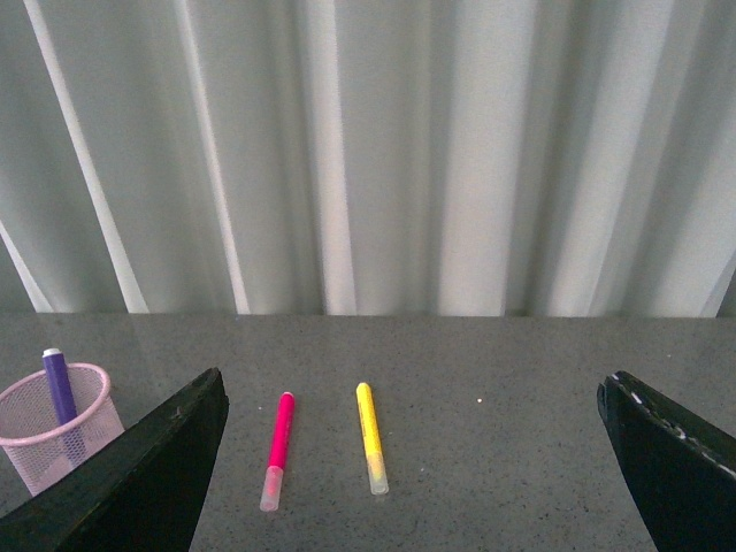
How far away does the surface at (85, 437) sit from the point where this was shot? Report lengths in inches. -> approximately 14.1 in
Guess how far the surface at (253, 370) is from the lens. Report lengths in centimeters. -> approximately 54.7 cm
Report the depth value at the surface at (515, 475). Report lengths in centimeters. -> approximately 40.9 cm
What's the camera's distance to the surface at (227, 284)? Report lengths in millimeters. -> approximately 675 mm
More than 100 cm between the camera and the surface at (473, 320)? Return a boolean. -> false
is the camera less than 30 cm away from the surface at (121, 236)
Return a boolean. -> false
